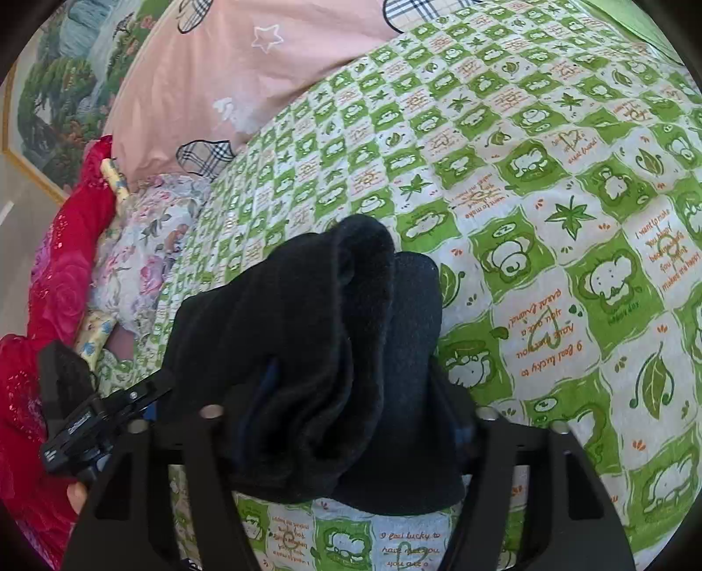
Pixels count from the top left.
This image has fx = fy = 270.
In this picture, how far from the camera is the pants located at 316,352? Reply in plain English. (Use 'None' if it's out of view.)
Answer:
The depth is 93 mm.
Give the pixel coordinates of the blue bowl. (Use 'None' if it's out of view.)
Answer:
None
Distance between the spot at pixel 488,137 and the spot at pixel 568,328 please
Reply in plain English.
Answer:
They're about 154 mm apart.
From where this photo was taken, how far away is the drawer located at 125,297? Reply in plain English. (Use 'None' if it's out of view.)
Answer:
None
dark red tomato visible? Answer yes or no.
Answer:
no
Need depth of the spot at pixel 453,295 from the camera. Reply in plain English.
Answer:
Roughly 136 mm.
